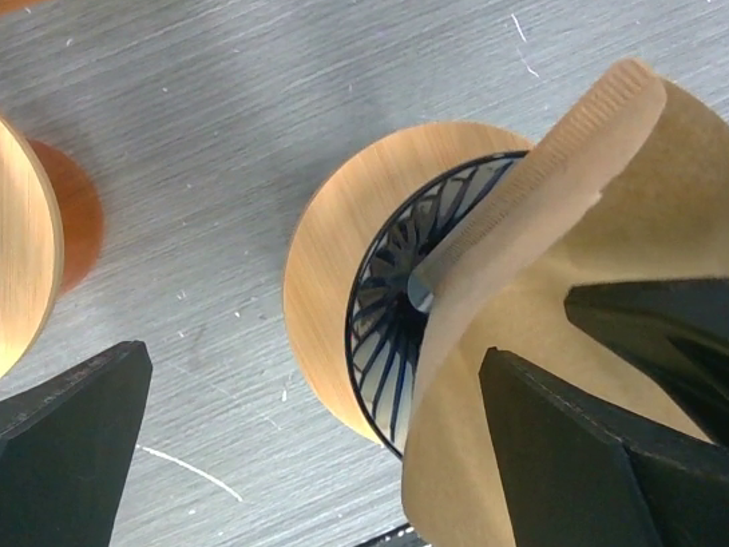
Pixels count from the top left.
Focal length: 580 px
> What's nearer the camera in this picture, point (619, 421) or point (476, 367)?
point (619, 421)
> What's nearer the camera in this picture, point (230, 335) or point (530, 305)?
point (530, 305)
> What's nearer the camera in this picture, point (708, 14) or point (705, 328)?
point (705, 328)
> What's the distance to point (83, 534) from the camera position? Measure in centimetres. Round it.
about 10 cm
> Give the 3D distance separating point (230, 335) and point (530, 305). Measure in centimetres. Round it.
about 22 cm
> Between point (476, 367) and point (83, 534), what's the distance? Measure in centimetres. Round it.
about 10 cm
